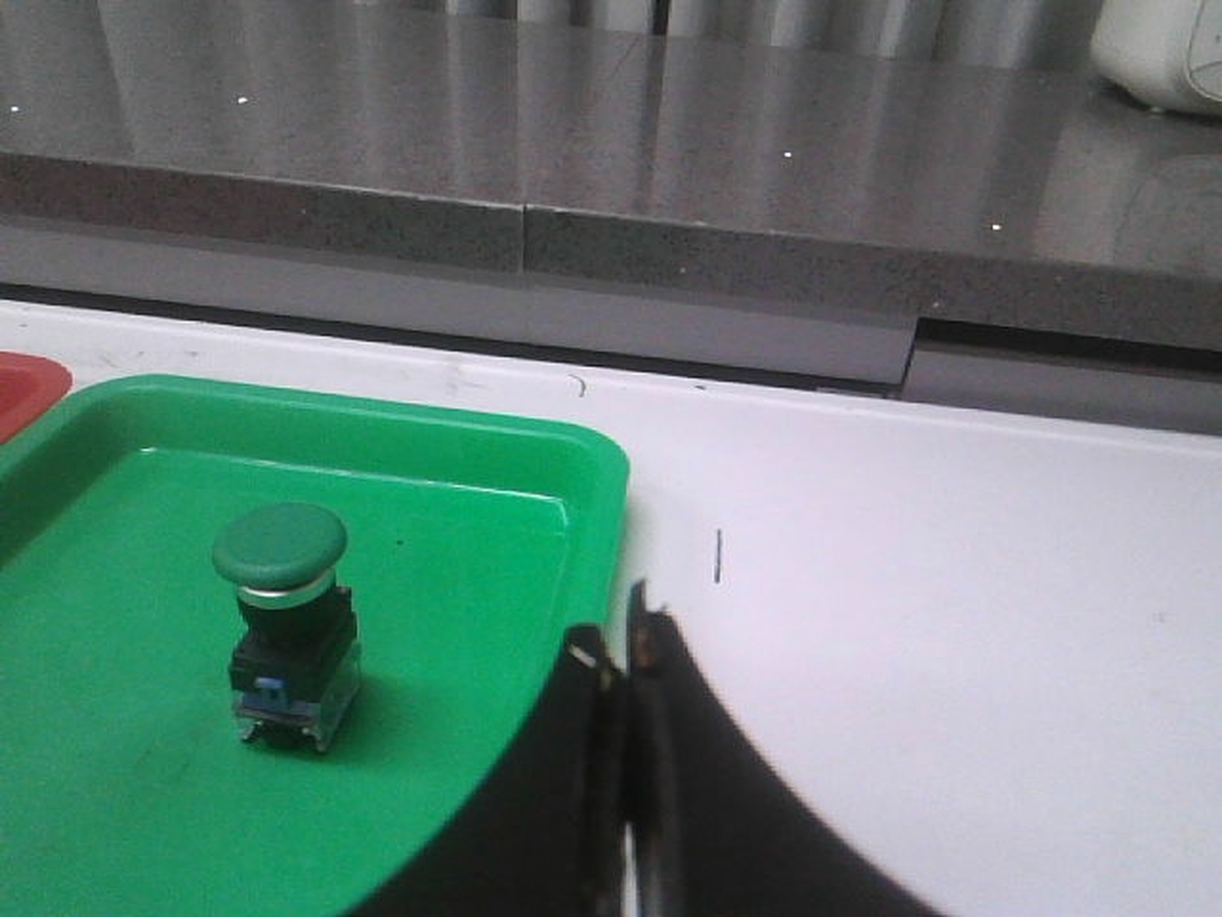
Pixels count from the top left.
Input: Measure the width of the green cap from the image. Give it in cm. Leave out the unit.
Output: 3.7
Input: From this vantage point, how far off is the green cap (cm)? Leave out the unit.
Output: 28.2
